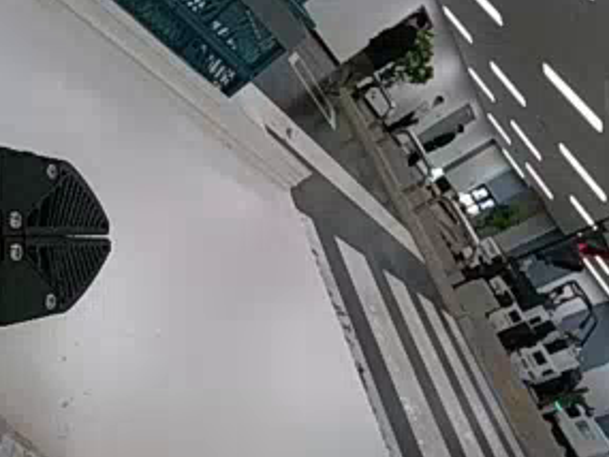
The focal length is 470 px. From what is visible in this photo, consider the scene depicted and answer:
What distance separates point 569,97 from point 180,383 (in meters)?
7.345

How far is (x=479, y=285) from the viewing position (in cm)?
652.4

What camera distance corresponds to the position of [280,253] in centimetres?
54.1

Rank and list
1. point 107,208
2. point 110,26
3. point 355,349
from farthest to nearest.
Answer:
point 355,349 > point 110,26 > point 107,208

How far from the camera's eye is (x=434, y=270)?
6.613 m

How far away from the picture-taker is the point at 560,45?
586.8 centimetres

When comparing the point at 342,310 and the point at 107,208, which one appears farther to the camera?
the point at 342,310

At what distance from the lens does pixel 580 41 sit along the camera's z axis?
17.422 feet

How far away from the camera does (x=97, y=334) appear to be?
0.841 ft

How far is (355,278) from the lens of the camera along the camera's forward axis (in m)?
3.478

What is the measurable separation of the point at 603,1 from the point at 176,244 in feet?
17.289

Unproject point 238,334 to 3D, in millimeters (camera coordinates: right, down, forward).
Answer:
(-56, 88, 382)

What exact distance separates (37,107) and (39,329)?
0.587 ft

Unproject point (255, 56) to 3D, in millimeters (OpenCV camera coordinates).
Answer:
(-58, -199, 536)

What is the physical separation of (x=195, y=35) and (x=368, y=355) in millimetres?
2618

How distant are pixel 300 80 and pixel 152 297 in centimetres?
591.1

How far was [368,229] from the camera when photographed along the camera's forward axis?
4692mm

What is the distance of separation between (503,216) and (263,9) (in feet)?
40.211

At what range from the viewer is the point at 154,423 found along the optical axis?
25.8cm

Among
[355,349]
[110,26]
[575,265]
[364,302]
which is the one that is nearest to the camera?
[110,26]

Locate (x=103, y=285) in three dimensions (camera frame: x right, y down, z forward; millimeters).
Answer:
(-128, 36, 282)

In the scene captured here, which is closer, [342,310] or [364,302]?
[342,310]

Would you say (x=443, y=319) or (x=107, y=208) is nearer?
(x=107, y=208)
